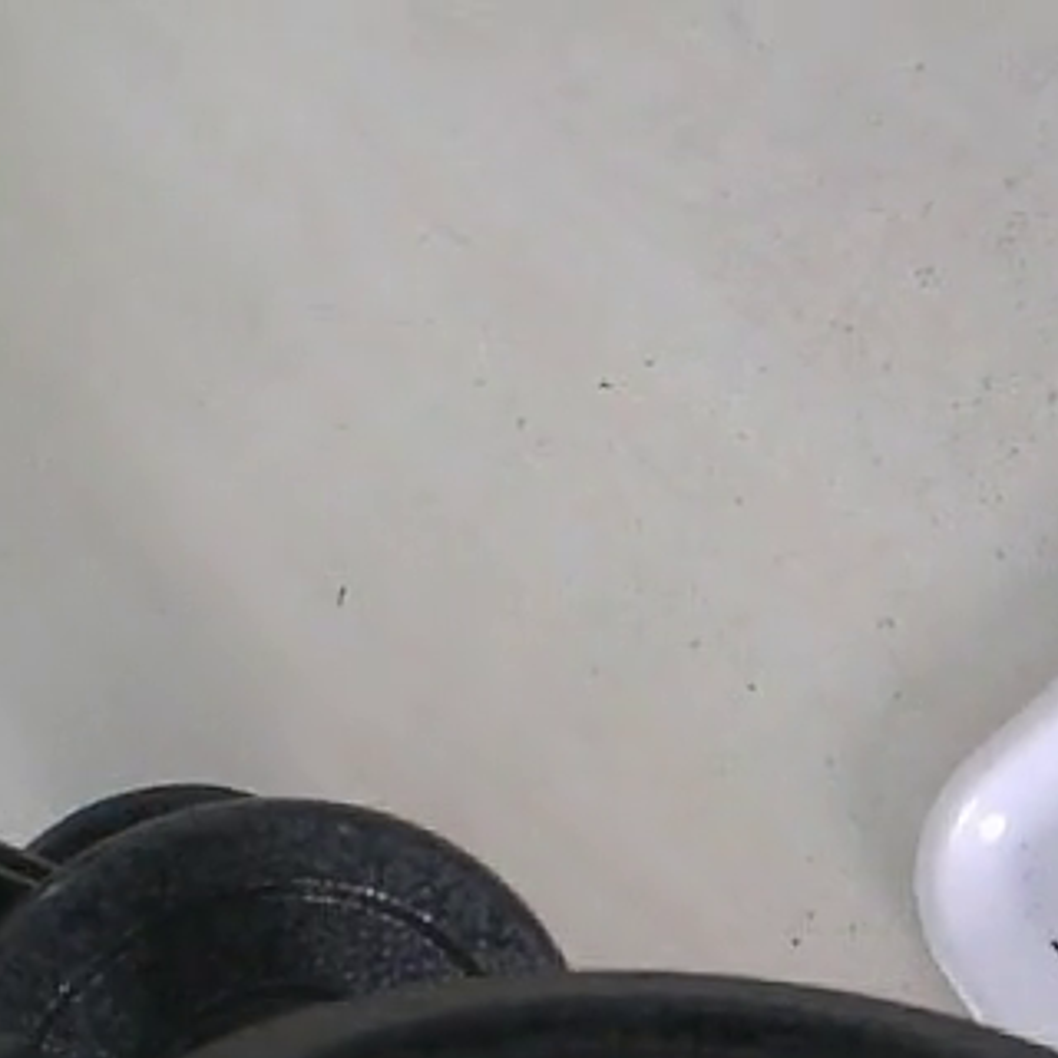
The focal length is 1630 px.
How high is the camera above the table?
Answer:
Approximately 31.5 cm.
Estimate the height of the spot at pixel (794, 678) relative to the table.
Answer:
Approximately 0.0 cm.
